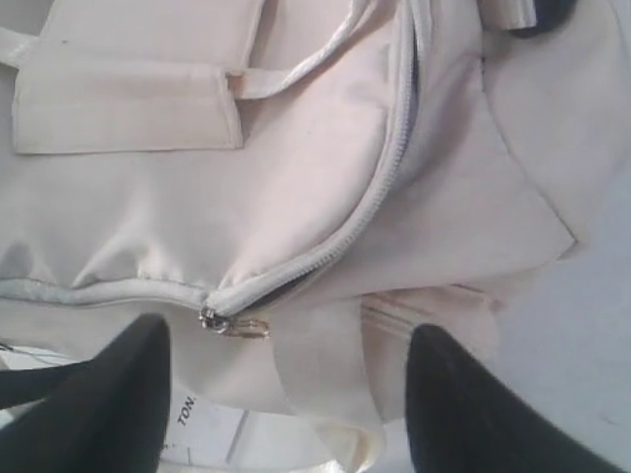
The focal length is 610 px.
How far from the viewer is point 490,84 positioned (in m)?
0.221

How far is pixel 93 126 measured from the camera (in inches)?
12.28

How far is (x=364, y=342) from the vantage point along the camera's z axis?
0.771 feet

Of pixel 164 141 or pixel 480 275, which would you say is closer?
pixel 480 275

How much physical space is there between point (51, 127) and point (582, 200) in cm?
25.2

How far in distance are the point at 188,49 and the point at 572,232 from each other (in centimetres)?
21.1

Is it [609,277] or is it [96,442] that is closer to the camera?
[96,442]

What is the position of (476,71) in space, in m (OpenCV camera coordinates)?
(0.057, -0.058, 0.219)

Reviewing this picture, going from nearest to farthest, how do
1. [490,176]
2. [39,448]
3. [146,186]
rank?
[39,448], [490,176], [146,186]

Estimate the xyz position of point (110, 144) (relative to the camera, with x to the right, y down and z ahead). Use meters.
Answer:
(-0.104, -0.047, 0.307)

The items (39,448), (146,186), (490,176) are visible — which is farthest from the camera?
(146,186)

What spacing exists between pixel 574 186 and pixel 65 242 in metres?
0.198

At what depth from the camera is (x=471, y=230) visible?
20.0 centimetres

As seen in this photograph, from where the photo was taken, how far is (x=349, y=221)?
198 mm

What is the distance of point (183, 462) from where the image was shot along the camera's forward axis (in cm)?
36.2

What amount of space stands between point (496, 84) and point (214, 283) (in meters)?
0.123

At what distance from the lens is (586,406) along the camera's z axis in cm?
30.2

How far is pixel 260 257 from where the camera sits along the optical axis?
0.214 meters

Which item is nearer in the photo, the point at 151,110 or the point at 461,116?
the point at 461,116

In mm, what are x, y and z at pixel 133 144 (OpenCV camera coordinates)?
(-92, -46, 304)

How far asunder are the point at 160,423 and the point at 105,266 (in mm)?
140

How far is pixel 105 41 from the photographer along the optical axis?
330 mm

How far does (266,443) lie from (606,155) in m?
0.233
